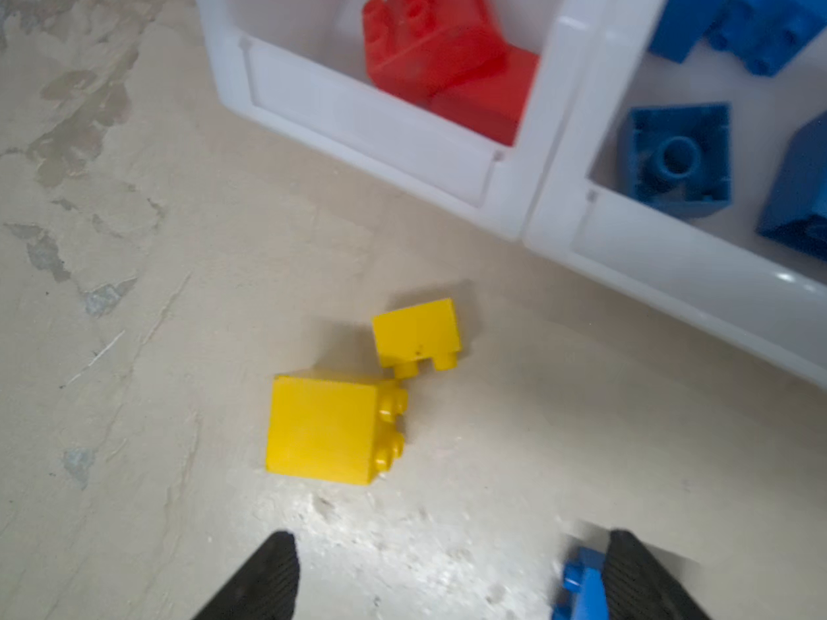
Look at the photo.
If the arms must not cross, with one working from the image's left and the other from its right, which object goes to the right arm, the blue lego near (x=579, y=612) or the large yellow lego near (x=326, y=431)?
the blue lego
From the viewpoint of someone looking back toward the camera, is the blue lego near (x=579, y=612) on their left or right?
left
